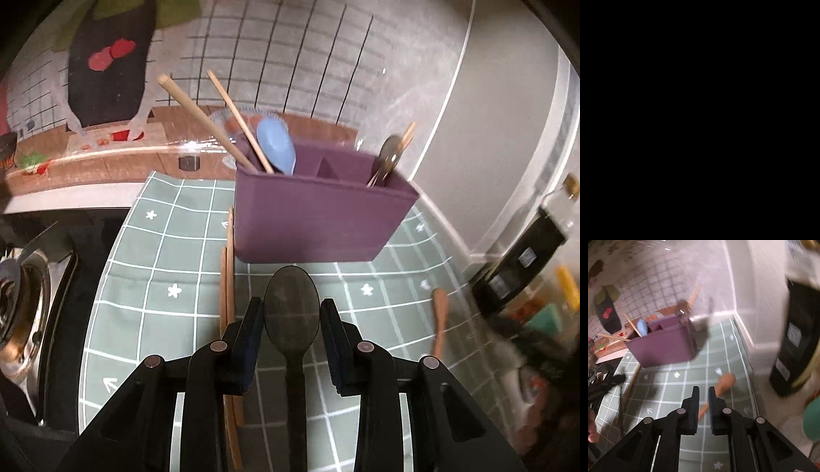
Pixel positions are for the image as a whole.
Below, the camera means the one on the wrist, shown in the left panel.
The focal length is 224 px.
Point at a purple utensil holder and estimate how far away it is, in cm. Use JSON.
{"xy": [319, 214], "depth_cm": 19.4}
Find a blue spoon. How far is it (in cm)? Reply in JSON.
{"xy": [276, 146], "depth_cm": 20.0}
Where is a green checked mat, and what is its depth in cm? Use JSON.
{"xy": [156, 276], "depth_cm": 18.8}
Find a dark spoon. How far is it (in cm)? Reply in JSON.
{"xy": [291, 308], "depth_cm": 11.6}
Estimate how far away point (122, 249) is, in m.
0.187
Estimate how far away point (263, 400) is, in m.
0.138
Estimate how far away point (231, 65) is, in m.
0.208
